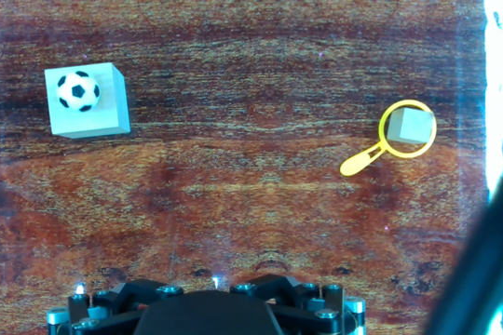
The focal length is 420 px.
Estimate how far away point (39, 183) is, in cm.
44.4
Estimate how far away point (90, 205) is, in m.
0.446
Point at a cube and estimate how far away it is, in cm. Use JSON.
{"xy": [101, 121], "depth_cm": 38.2}
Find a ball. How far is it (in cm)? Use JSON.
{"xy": [78, 91], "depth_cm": 35.0}
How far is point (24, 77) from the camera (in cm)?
44.1
